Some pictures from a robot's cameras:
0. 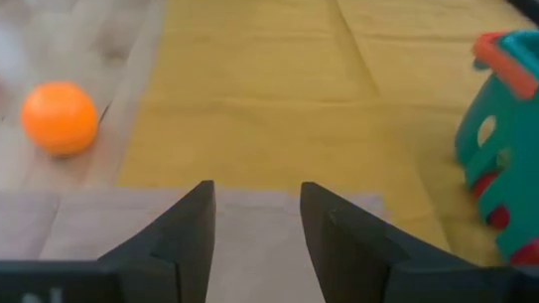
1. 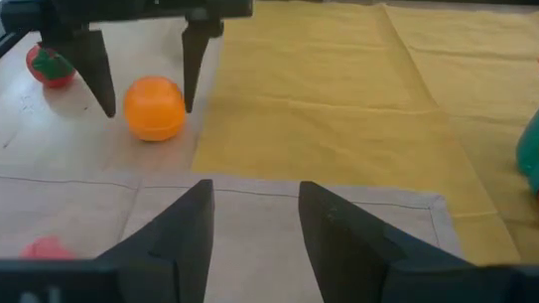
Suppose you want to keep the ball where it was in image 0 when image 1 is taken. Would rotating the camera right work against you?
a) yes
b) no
b
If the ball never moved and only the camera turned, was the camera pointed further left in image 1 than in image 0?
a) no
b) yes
b
